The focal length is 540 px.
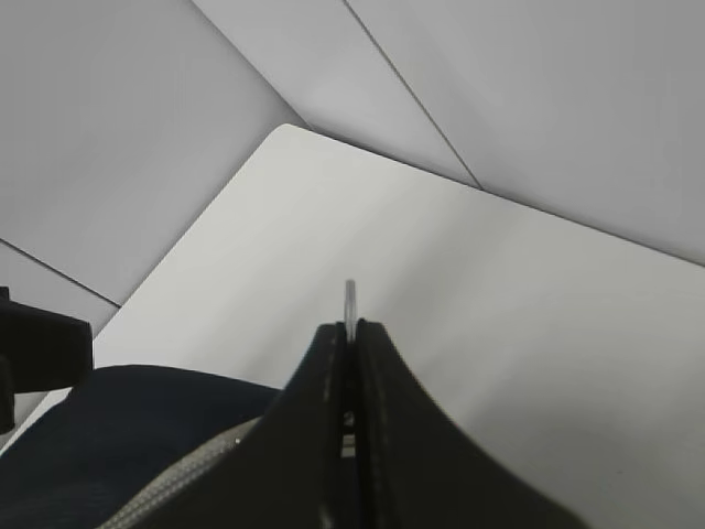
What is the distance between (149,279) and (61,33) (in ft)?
1.072

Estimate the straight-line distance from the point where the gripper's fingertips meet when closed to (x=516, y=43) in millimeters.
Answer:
179

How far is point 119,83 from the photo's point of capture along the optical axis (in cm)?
67.5

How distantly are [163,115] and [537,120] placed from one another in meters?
0.564

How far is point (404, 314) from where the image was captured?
0.393m

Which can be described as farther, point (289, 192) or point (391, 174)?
point (289, 192)

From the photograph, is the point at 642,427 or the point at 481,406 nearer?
the point at 642,427

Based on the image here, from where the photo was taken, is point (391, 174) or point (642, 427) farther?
point (391, 174)

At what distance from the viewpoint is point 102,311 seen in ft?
2.459

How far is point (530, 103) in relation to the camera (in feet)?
0.889

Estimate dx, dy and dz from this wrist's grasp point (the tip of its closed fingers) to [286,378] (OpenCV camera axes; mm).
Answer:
(-54, 84, 319)

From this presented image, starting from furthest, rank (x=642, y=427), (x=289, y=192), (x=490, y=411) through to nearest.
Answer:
(x=289, y=192) → (x=490, y=411) → (x=642, y=427)

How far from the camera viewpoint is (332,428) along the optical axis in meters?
0.077

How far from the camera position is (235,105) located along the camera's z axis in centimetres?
75.9

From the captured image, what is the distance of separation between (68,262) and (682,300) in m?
0.689

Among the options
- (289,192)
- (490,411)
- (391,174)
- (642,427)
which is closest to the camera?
(642,427)

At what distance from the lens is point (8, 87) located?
0.617m

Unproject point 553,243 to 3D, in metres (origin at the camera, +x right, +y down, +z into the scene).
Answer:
(0.126, -0.001, 0.343)

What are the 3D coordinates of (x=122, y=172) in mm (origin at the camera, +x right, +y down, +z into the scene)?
(-303, -94, 709)

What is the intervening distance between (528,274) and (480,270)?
1.44 inches

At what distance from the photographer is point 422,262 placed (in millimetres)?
414

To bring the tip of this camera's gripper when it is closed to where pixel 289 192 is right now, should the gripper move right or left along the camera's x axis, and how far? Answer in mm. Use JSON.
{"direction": "left", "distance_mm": 76}

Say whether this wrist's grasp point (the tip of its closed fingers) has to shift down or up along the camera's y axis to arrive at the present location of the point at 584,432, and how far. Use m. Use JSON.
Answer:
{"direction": "down", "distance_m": 0.066}

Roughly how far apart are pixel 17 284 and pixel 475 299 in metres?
0.600

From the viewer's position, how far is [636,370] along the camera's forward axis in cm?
26.6

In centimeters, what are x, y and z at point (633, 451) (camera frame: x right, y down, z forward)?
(12.6, 9.4, 24.6)
